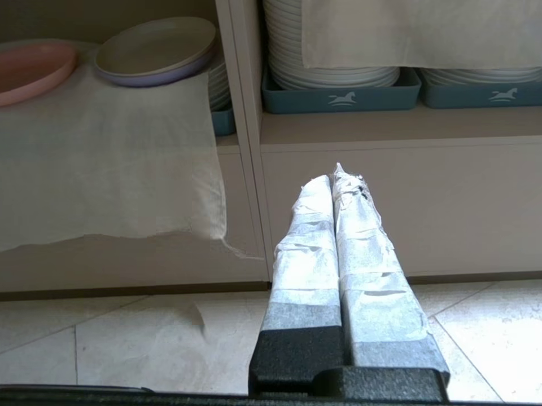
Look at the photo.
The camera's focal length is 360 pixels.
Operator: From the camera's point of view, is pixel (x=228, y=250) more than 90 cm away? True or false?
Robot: false
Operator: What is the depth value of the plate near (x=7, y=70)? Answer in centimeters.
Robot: 65.4 cm.
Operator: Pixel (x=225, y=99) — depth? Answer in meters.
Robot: It's roughly 0.565 m from the lens.
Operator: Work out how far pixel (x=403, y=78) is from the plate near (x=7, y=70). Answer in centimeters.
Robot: 66.6 cm
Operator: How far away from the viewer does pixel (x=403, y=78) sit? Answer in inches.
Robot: 22.8 in from the camera.
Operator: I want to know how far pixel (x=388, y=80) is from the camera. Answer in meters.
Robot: It's about 0.574 m away.
